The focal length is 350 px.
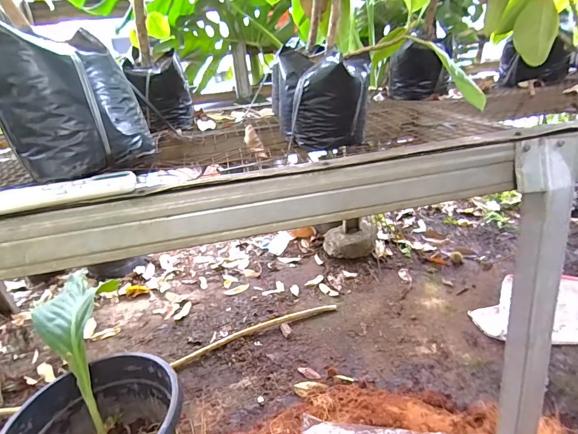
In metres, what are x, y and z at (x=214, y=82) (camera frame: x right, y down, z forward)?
(-0.340, -0.611, 1.611)

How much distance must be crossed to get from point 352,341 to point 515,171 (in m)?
0.795

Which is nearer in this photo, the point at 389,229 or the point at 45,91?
the point at 45,91

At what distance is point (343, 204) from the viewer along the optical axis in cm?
51.1

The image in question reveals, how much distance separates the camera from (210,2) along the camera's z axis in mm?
1337

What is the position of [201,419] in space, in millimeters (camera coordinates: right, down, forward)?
(-231, 534, 935)

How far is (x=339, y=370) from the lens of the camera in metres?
1.051

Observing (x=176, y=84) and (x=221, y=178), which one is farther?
(x=176, y=84)

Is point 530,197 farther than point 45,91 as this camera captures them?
Yes

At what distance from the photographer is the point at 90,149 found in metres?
0.495

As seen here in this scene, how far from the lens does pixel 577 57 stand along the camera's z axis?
1060mm

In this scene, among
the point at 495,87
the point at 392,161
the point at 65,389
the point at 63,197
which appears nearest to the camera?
the point at 63,197

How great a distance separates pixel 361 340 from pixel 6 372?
113.9 cm

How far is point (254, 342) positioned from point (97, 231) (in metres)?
0.845

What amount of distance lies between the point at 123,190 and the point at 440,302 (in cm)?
117.9

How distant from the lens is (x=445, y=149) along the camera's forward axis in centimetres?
51.0

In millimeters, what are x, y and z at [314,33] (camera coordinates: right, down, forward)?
(62, -443, 857)

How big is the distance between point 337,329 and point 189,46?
50.39 inches

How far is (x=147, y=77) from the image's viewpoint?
2.499ft

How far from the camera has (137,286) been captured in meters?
1.520

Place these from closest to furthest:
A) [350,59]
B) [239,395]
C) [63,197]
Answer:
[63,197] → [350,59] → [239,395]

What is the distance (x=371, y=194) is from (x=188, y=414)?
0.816m

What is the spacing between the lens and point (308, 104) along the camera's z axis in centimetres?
58.4
